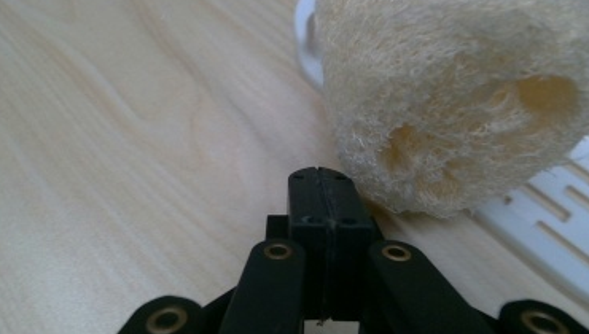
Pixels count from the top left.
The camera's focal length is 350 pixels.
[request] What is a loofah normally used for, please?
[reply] Scrubbing and washing.
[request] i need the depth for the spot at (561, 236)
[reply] 0.113 m
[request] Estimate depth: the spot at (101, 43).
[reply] 0.154 m
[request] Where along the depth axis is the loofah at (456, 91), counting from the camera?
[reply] 0.076 m
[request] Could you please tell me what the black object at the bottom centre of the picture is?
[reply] A robotic gripper.
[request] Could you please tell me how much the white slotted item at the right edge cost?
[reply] The photo can't show its price.
